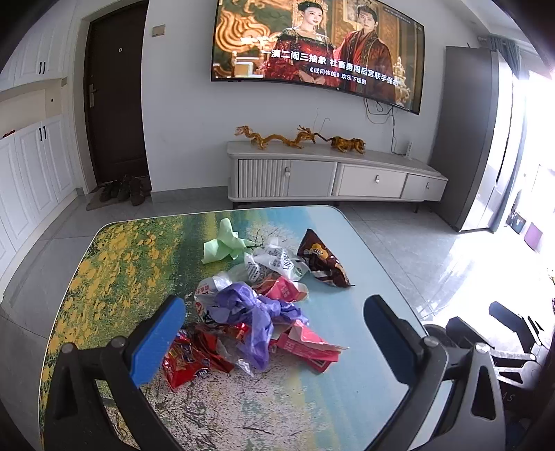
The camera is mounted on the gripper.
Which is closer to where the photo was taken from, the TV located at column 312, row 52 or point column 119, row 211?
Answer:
the TV located at column 312, row 52
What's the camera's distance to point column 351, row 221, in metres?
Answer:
1.345 m
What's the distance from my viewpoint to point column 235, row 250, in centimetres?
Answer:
34.0 cm
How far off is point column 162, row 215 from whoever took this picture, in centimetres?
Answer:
127.4 cm
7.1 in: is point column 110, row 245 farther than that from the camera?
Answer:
yes
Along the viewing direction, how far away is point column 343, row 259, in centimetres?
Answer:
35.8 cm
